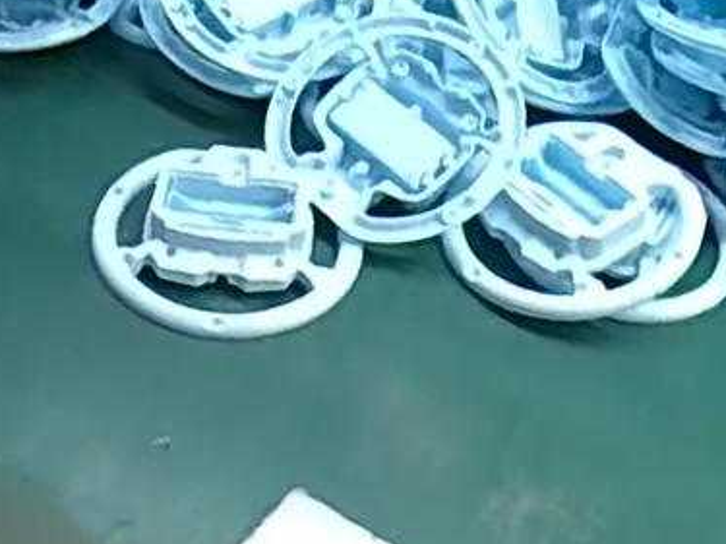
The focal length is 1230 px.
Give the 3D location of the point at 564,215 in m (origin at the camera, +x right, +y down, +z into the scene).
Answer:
(0.080, -0.022, 0.487)

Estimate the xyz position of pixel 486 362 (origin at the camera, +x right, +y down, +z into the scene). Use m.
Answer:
(0.047, 0.034, 0.461)

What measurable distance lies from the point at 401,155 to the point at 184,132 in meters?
0.097

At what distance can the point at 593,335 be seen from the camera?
1.564 feet

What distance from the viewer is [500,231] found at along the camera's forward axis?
1.635 feet

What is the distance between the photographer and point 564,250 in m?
0.479

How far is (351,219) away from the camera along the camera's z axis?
504 millimetres

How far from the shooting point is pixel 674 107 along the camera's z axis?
548 millimetres

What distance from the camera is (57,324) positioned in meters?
0.447

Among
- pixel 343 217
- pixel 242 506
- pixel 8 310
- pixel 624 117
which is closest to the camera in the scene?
pixel 242 506

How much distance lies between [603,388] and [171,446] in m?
0.161

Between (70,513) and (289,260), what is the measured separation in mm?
131

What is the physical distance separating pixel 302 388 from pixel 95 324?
0.079m

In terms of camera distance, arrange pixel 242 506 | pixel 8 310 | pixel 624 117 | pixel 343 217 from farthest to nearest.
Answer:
1. pixel 624 117
2. pixel 343 217
3. pixel 8 310
4. pixel 242 506

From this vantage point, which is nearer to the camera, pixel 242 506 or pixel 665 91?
pixel 242 506

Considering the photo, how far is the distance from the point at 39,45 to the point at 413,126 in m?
0.176

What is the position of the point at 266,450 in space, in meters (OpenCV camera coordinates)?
(-0.033, 0.061, 0.419)

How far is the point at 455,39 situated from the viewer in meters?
0.528

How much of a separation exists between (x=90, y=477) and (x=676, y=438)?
0.208 m

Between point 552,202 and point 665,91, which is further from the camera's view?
point 665,91

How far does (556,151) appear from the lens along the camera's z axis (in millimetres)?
512

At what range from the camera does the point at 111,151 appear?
520mm
